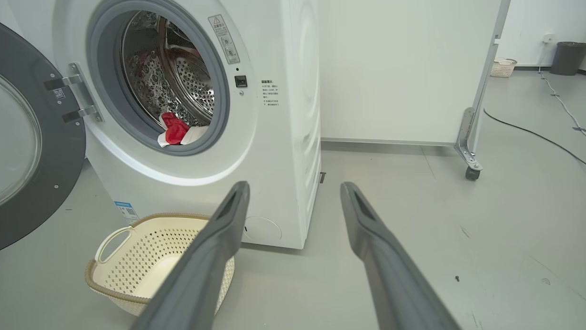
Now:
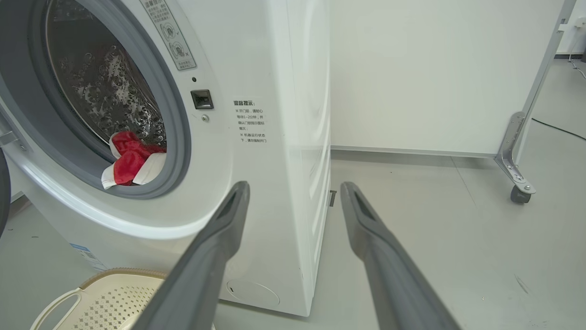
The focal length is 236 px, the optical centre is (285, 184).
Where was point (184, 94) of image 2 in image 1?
[230, 78]
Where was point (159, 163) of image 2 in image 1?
[198, 132]
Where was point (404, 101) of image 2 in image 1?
[379, 100]
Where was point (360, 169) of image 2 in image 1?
[346, 157]
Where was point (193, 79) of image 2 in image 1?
[237, 69]
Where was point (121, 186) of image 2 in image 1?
[172, 145]
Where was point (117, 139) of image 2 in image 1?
[165, 116]
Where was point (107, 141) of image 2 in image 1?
[157, 119]
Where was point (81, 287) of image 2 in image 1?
[132, 225]
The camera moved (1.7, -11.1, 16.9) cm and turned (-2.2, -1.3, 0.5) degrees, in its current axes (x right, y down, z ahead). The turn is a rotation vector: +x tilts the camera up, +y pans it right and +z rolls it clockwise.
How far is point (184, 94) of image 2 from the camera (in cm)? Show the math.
Match in image 1: (230, 78)
Lens distortion: small
Without the rotation = (230, 78) rotated by (2.2, 1.3, -0.5) degrees = (234, 68)
Parallax in x = 234 - 184 = 50 px
Pixels from centre = 234 - 285 = -51 px
Depth = (focal length × move right - pixels from centre × move ahead) / parallax = (236 × 1.7 - (-51) × 16.9) / 50 = (401.2 - (-861.9)) / 50 = 1263.1 / 50 = 25.3 cm
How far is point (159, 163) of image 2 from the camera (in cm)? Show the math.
Match in image 1: (198, 132)
Lens distortion: small
Without the rotation = (198, 132) rotated by (2.2, 1.3, -0.5) degrees = (203, 124)
Parallax in x = 203 - 159 = 44 px
Pixels from centre = 203 - 285 = -82 px
Depth = (focal length × move right - pixels from centre × move ahead) / parallax = (236 × 1.7 - (-82) × 16.9) / 44 = (401.2 - (-1385.8)) / 44 = 1787 / 44 = 40.6 cm
